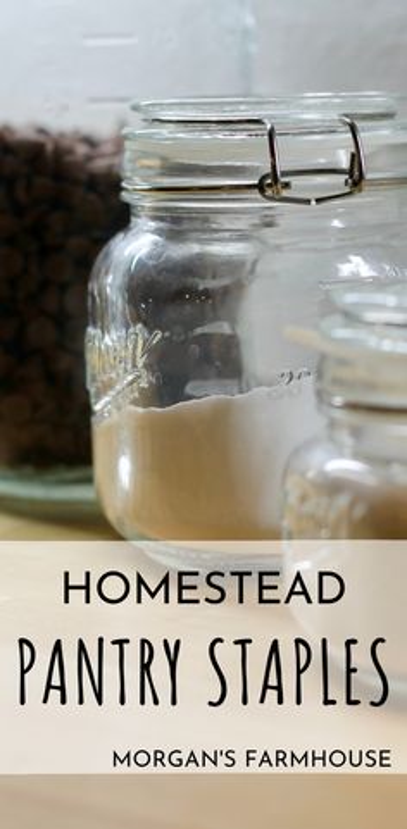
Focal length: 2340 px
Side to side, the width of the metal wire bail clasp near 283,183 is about 0.036 m.
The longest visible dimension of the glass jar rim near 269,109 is 0.098 m.
